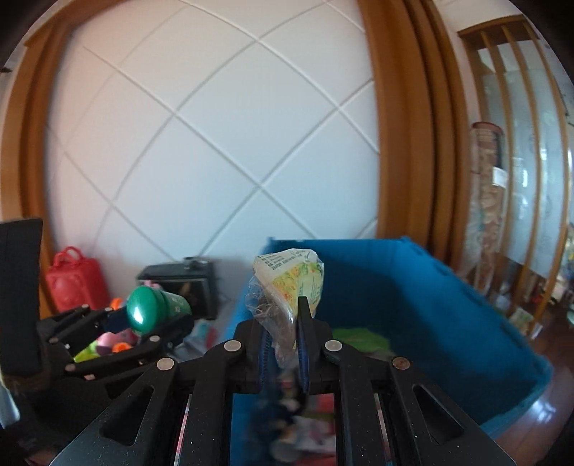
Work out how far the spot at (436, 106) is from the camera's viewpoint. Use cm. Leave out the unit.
58.6
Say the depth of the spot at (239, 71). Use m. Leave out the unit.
0.600
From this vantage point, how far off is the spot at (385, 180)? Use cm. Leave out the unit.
69.1
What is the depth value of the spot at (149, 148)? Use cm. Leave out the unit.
63.7
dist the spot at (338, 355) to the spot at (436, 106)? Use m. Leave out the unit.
0.975
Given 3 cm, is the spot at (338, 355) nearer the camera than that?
No
